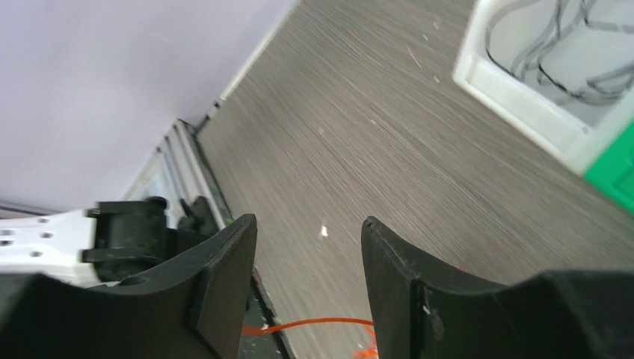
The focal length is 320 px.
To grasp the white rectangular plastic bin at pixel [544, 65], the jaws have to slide right.
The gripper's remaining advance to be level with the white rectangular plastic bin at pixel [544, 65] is 150 millimetres.
